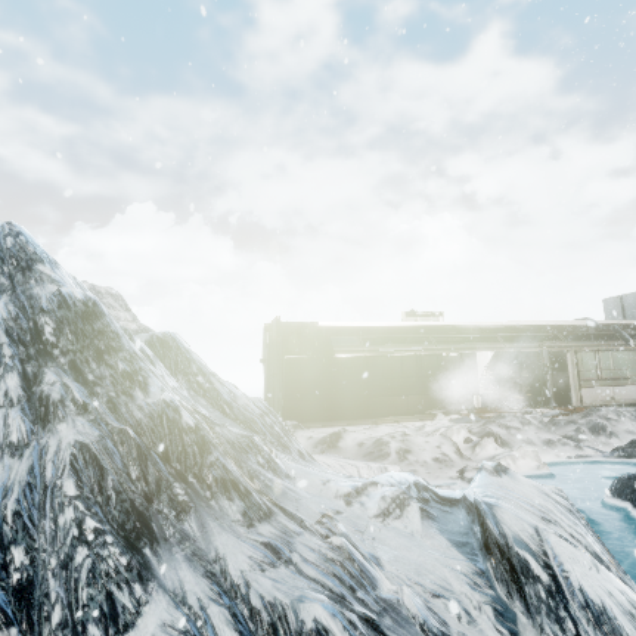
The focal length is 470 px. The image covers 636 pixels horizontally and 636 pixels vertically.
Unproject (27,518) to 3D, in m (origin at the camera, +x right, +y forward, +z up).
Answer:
(-2.61, 4.48, -1.81)

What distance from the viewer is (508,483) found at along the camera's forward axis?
20.9ft

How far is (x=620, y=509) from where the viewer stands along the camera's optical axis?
32.5 feet

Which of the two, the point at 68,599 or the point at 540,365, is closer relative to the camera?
the point at 68,599

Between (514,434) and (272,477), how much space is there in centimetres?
1243

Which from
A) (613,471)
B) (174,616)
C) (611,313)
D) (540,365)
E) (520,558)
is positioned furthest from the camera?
(611,313)

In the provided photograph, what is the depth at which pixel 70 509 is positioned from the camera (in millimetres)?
4404

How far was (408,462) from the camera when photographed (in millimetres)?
13631

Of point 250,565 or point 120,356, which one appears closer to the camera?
point 250,565

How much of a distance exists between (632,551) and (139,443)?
8326 mm

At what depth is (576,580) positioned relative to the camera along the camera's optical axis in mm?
4695

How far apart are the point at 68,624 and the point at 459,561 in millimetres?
4017

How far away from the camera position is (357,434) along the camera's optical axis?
52.1 ft

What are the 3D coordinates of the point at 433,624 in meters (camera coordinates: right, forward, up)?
(1.12, 4.62, -2.95)

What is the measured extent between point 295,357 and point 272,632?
16.1m

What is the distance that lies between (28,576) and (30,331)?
297 centimetres

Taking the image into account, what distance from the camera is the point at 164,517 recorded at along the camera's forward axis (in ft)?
15.5

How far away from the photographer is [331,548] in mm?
4953

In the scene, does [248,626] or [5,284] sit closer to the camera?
[248,626]

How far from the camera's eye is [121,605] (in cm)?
400

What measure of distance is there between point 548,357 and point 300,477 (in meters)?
18.8

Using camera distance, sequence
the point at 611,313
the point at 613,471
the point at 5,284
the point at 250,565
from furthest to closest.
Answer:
1. the point at 611,313
2. the point at 613,471
3. the point at 5,284
4. the point at 250,565

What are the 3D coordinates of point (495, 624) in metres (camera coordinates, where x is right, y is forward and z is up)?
(1.80, 4.83, -3.10)
